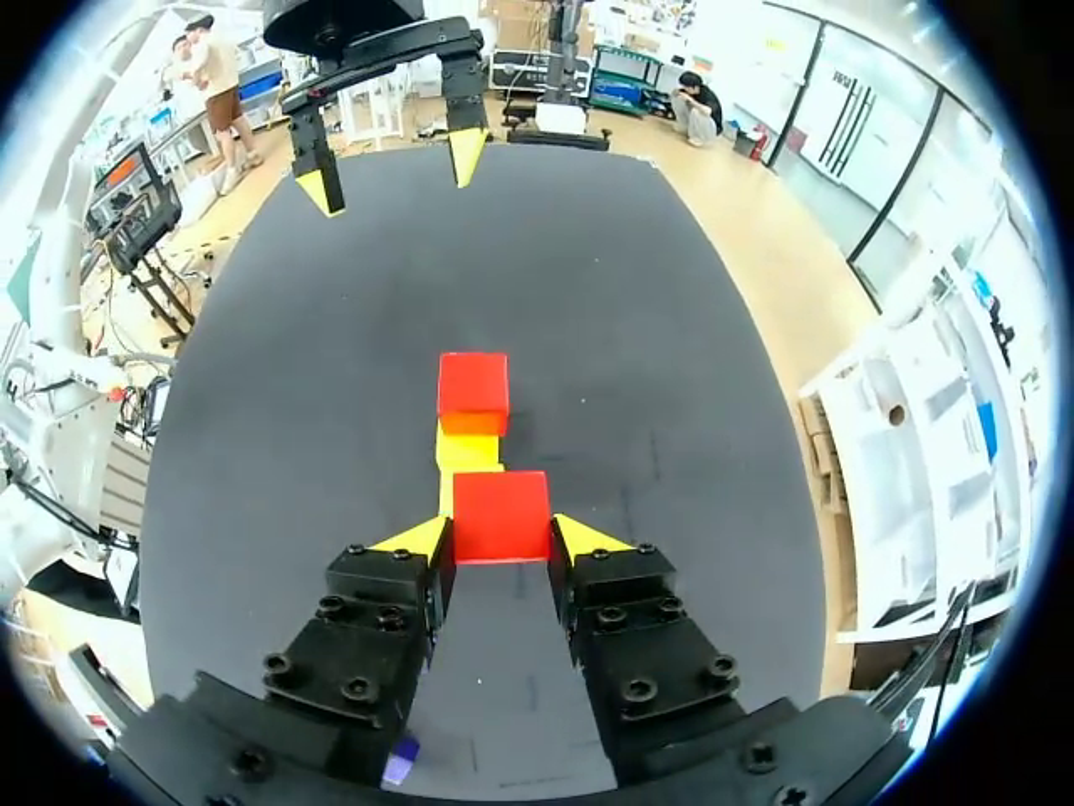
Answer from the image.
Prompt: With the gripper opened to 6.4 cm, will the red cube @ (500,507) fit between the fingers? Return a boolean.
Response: True

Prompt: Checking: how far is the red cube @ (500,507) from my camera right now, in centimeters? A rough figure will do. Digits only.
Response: 11

